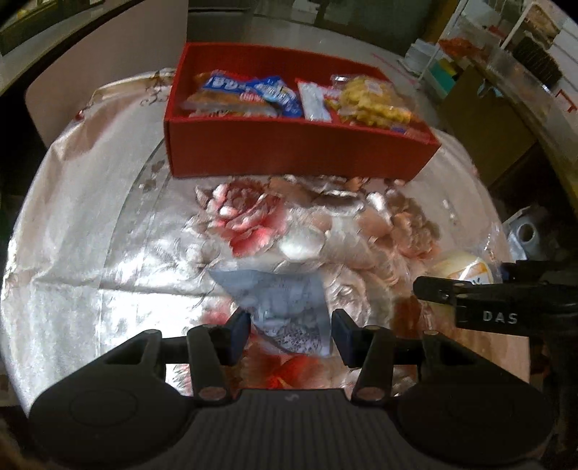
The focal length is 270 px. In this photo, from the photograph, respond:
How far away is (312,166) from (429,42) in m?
1.63

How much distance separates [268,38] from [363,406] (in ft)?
4.83

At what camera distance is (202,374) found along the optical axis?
6.8cm

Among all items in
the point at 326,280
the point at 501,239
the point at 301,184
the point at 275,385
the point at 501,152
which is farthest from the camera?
the point at 501,152

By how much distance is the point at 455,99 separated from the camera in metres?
0.69

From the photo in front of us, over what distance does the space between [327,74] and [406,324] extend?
34.2 cm

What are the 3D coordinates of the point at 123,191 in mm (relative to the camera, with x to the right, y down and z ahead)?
(-155, -56, 211)

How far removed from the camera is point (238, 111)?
23.0cm

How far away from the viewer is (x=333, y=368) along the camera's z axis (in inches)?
7.57

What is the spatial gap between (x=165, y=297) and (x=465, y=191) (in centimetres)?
41.4

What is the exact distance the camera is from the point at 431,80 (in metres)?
0.96

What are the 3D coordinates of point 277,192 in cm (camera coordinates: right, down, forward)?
(-1.3, -5.5, 24.9)

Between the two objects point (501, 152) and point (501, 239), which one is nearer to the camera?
point (501, 239)

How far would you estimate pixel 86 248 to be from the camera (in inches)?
7.11

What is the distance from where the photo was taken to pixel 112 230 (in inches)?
7.61

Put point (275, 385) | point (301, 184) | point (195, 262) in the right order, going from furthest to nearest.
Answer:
point (301, 184), point (195, 262), point (275, 385)

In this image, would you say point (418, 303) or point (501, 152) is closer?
point (418, 303)

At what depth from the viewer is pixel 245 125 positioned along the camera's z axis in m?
0.19

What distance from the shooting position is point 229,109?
225 mm

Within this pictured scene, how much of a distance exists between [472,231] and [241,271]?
305 mm

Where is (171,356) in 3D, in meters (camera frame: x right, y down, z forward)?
(-0.045, 0.039, 0.089)

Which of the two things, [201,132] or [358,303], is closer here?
[201,132]

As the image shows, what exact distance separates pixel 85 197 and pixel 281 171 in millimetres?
196
